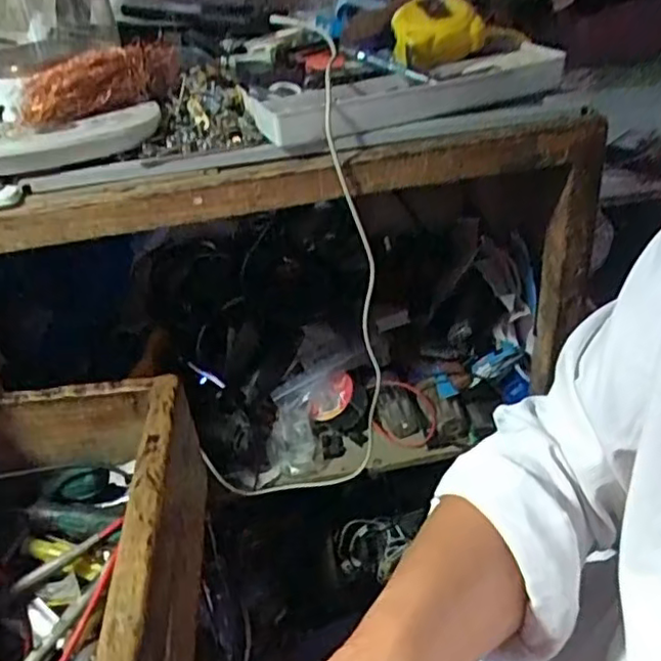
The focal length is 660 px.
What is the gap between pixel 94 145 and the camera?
533mm

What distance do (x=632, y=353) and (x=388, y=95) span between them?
30.8cm

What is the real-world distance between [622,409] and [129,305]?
65.9 cm

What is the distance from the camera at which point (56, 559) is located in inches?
17.82

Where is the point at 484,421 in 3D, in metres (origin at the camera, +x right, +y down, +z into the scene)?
(0.182, 0.107, 0.785)

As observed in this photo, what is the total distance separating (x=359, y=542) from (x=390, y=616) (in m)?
0.669

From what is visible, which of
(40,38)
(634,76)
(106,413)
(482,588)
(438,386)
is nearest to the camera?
(482,588)

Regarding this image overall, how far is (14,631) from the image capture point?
445mm

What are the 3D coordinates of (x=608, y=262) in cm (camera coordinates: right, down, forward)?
(25.6, -6.3, 61.2)

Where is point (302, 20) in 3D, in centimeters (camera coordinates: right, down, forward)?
(-2.7, -30.2, 64.8)

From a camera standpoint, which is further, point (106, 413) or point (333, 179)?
point (333, 179)

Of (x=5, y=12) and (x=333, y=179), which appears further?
(x=5, y=12)

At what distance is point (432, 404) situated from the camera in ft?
2.639

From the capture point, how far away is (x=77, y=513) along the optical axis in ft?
1.526

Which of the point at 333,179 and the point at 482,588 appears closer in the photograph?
the point at 482,588

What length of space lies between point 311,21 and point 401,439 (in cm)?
47.1

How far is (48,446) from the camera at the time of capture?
0.496 metres

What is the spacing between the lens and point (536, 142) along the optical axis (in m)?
0.539

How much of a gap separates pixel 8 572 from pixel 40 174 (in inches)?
11.73

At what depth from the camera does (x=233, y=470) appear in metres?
0.795

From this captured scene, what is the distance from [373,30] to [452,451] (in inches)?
18.58

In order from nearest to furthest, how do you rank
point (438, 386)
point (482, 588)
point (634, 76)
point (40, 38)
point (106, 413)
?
1. point (482, 588)
2. point (106, 413)
3. point (634, 76)
4. point (40, 38)
5. point (438, 386)

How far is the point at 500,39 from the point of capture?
22.97 inches
